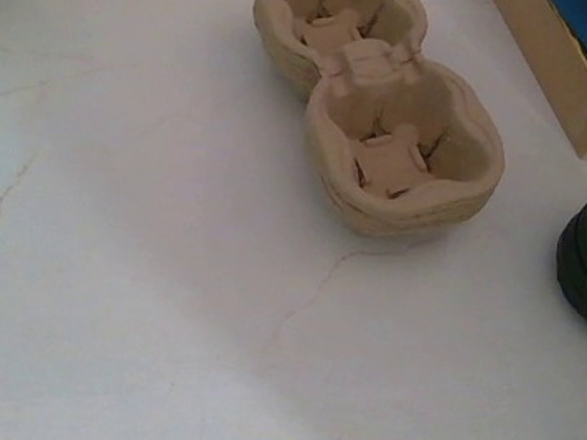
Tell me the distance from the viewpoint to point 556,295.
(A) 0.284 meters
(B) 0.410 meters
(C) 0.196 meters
B
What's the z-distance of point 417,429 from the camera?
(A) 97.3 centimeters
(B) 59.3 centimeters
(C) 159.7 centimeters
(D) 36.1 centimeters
D
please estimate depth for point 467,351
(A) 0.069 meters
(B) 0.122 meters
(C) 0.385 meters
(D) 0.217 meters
C
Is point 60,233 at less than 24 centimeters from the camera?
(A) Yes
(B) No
B
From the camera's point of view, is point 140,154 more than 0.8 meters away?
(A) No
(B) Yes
A
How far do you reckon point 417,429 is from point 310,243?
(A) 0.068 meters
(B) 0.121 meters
B
